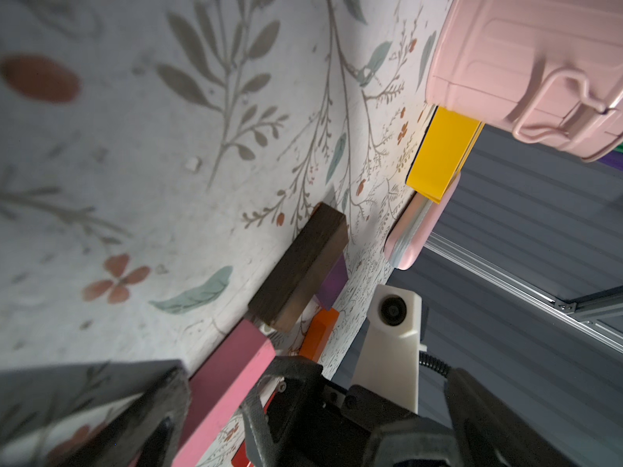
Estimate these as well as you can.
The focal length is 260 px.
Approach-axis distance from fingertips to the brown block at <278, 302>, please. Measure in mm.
27mm
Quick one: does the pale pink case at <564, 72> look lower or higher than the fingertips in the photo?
Higher
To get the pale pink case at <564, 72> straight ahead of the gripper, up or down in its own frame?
Up
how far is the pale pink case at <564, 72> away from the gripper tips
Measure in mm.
186mm
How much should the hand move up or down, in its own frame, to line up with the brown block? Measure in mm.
Up 11mm
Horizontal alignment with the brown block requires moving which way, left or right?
Left
